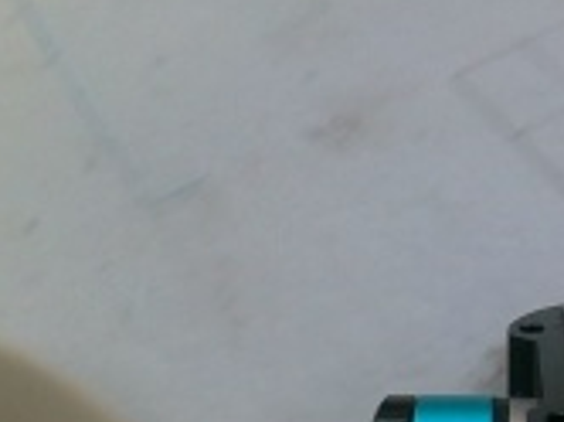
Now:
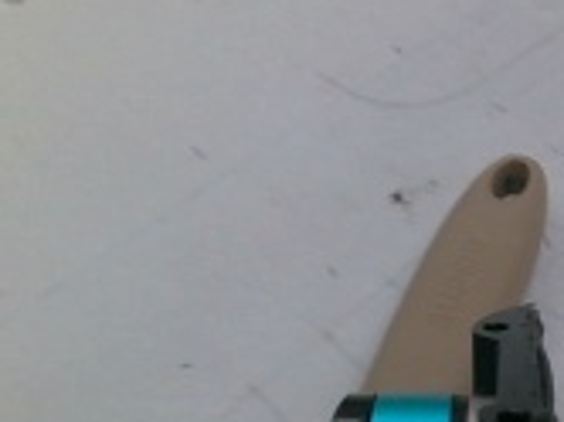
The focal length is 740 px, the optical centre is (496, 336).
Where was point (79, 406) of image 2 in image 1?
[436, 6]
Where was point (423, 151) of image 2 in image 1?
out of view
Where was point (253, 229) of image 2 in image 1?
out of view
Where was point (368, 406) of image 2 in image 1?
on the gripper
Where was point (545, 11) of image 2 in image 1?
out of view
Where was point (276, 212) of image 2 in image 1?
out of view
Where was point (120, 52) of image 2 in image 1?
out of view
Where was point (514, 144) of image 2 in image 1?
out of view
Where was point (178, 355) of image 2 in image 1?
out of view
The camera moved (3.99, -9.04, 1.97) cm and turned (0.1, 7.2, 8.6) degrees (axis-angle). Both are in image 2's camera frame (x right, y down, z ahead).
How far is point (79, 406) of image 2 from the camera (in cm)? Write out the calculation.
Match in image 1: (436, 6)
Lens distortion: small
Corrected for the turn = (436, 6) rotated by (-0.1, -7.2, -8.6) degrees = (291, 20)
Shift in y = 20 − 406 = -386 px
Pixels from centre = 20 − 336 = -316 px
Depth = (focal length × move down − pixels from centre × move ahead) ÷ shift = (740 × (-9.04) − (-316) × 1.97) ÷ (-386) = (-6689.6 − (-622.52)) ÷ (-386) = -6067.08 ÷ (-386) = 15.7 cm
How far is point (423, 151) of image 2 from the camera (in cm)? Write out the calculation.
Match in image 1: out of view, so can't triangulate
Depth ≈ 19.6 cm
